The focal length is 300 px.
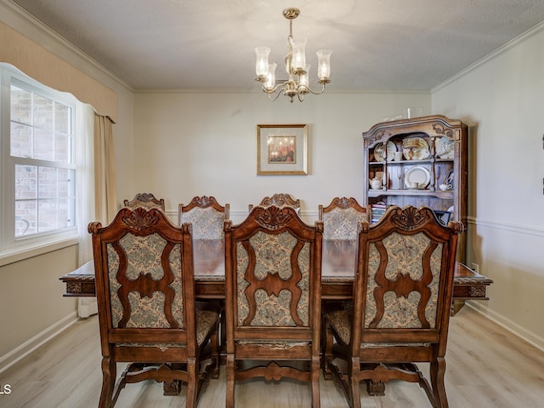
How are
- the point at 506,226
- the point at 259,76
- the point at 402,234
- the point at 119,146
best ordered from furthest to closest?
the point at 119,146 → the point at 506,226 → the point at 259,76 → the point at 402,234

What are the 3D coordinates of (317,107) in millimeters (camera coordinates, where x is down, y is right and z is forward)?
(-1238, 582, 3849)

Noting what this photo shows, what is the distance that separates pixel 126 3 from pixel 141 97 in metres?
1.98

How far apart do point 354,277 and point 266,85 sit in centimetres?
139

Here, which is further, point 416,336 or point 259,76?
point 259,76

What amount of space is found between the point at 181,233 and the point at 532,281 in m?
2.74

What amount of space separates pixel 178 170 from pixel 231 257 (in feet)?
8.93

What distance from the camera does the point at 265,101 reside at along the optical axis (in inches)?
151

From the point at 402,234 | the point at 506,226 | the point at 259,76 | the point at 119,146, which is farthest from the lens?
the point at 119,146

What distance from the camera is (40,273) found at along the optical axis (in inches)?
90.2

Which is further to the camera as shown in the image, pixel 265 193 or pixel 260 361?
pixel 265 193

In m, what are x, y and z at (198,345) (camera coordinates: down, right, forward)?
(0.75, -0.39, 1.57)

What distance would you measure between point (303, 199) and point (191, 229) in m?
2.61

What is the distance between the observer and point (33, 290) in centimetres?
222

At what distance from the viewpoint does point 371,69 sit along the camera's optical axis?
3136mm

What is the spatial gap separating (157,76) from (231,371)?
3.11 meters

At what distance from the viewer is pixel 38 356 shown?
2118mm

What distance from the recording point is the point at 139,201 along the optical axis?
3.09m

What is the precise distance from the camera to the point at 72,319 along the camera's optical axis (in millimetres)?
2665

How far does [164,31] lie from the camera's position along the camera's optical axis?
7.72ft

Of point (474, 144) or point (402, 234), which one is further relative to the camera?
point (474, 144)

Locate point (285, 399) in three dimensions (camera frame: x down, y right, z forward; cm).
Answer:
(112, 7, 171)

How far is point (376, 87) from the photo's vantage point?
12.2 feet
